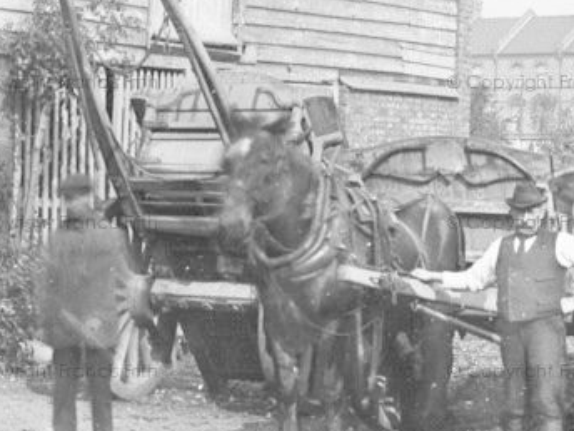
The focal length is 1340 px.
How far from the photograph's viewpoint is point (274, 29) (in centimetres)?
1754

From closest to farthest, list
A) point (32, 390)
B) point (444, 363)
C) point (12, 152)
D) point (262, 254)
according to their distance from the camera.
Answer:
point (262, 254), point (444, 363), point (32, 390), point (12, 152)

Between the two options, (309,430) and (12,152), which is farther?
(12,152)

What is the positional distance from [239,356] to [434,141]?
82.9 inches

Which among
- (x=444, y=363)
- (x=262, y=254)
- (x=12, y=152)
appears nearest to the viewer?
(x=262, y=254)

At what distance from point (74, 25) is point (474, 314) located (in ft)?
10.4

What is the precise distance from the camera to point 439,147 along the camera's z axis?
9651 mm

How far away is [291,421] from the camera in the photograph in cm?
763

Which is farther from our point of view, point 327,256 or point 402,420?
point 402,420

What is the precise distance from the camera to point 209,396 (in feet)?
34.5

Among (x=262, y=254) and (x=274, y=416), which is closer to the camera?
(x=262, y=254)

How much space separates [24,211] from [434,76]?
739cm

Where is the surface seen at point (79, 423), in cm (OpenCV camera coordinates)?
(-142, 142, 919)

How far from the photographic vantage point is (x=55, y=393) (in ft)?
24.8

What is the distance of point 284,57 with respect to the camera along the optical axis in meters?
17.6

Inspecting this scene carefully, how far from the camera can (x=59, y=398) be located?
24.7ft

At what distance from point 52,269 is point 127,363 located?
290 cm

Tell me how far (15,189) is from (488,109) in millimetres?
50462

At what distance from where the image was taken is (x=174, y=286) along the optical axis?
8.51 metres

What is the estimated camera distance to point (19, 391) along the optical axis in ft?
35.0

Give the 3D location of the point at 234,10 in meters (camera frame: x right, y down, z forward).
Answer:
(-0.67, -2.61, 17.07)

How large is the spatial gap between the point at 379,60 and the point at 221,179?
422 inches

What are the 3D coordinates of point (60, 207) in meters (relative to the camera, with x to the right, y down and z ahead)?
(-2.38, -0.08, 14.18)
